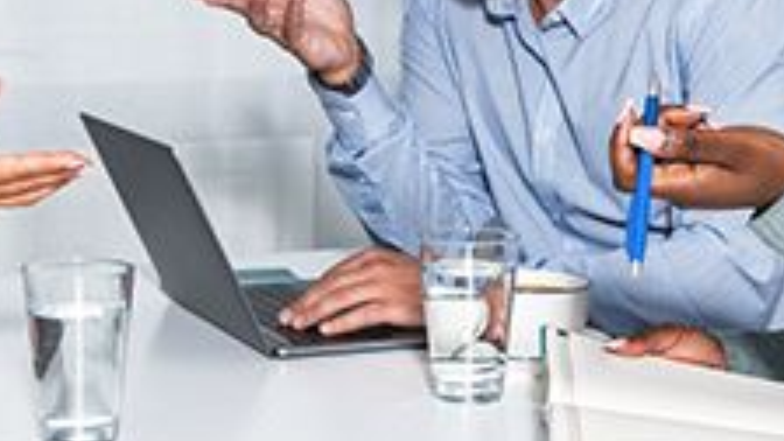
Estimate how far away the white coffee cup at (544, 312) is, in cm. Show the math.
Edge pixels: (532, 269), (532, 360)
True size ≈ 7.5 cm
Size in pixels = 360 − 269 = 91 px
Focal length ≈ 1910 px
Distance = focal length × true size / size in pixels = 1910 × 7.5 / 91 = 157.4 cm
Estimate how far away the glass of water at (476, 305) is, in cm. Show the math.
Edge pixels: (469, 228), (469, 403)
True size ≈ 13.7 cm
Size in pixels = 403 − 228 = 175 px
Distance = focal length × true size / size in pixels = 1910 × 13.7 / 175 = 149.5 cm
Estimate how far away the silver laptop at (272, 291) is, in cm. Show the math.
Edge pixels: (81, 113), (398, 348)
True size ≈ 35.7 cm
Size in pixels = √((398 − 81)² + (348 − 113)²) = 395 px
Distance = focal length × true size / size in pixels = 1910 × 35.7 / 395 = 172.6 cm
